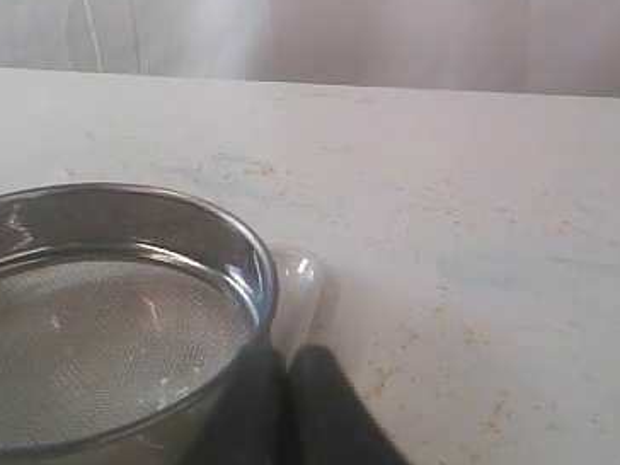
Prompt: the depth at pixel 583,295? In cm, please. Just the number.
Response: 46.6

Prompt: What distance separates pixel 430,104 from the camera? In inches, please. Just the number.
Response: 27.7

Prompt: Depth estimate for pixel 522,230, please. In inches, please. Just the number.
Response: 20.7

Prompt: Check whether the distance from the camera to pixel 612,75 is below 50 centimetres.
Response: No

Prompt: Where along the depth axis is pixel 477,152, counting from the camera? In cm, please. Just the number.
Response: 62.3

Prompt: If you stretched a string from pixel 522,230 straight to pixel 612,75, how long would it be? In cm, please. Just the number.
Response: 30.1

